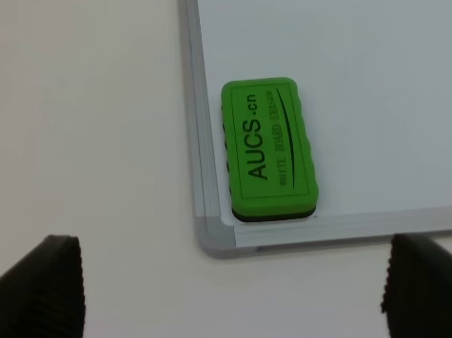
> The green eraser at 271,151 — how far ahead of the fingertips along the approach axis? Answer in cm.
25.6 centimeters
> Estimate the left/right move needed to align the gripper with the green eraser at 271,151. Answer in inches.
right by 1.3 inches
